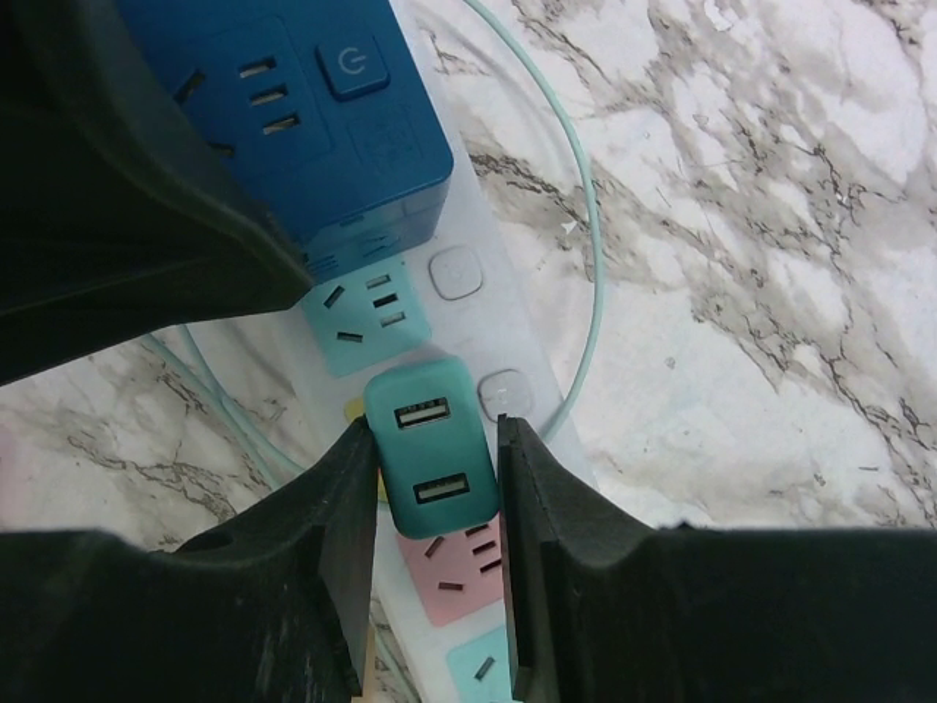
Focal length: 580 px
farther one between the teal outlet at 366,315 and the teal plug: the teal outlet
the teal plug width, estimated: 2.4 cm
longest side of the teal plug: 3.9 cm
